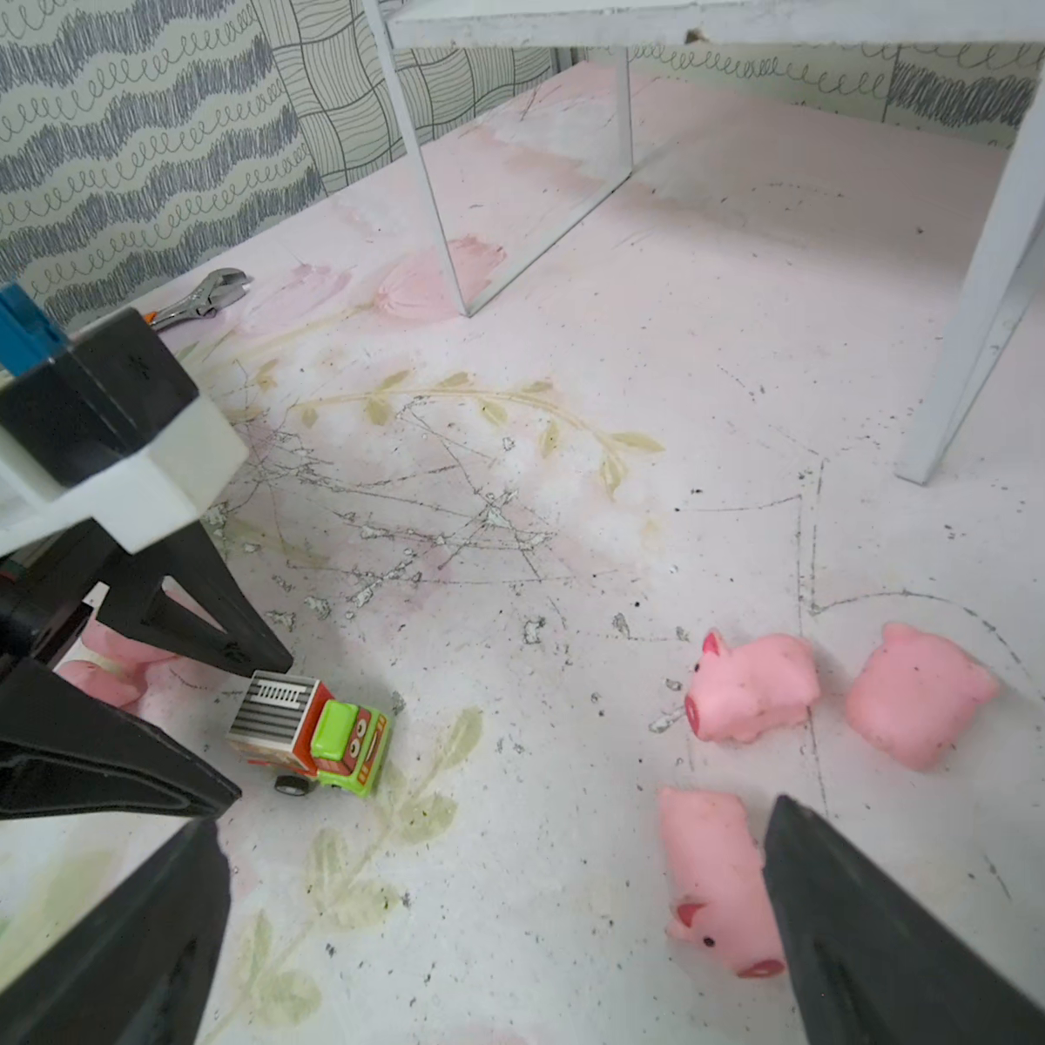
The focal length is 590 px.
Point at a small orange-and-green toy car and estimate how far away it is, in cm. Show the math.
Position in the image: (311, 734)
Opposite edges: (240, 709), (379, 771)
Span in the image = √((379 − 240)² + (771 − 709)²) = 152 px
Actual span ≈ 5.7 cm
Depth = focal length × actual span ÷ span in the image = 590 × 5.7 ÷ 152 = 22.1 cm
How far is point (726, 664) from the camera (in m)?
0.196
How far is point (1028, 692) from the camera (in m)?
0.197
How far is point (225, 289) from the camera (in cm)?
51.7
